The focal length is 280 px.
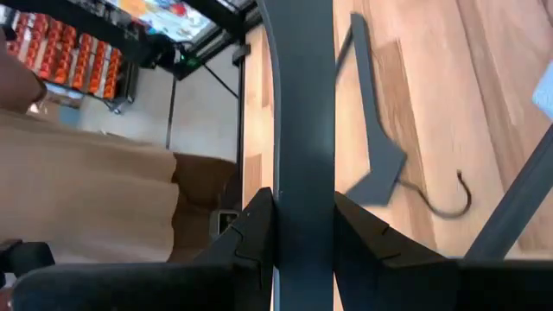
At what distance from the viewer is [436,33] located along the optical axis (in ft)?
1.158

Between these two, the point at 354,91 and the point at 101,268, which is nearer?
the point at 101,268

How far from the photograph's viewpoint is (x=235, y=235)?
6.8cm

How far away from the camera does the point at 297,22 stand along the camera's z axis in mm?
85

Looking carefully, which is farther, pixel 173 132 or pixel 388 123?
pixel 173 132

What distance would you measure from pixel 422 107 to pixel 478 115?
60 millimetres

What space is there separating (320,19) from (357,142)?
0.328 metres

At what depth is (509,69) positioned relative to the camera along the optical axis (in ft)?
0.961

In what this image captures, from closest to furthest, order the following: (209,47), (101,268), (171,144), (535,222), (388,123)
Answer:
1. (101,268)
2. (535,222)
3. (388,123)
4. (209,47)
5. (171,144)

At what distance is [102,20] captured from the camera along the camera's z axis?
0.584 metres

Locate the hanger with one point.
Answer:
(301,130)

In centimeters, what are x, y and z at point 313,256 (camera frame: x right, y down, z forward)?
(1.3, 3.2, 8.8)

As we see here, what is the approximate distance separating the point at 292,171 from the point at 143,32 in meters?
0.744

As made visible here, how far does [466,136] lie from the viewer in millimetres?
306

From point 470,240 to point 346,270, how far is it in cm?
27.8

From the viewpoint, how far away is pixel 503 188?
0.901 ft

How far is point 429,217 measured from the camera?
1.029 feet

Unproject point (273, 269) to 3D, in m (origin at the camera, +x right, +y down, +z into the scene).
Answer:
(0.000, 0.036, 0.089)
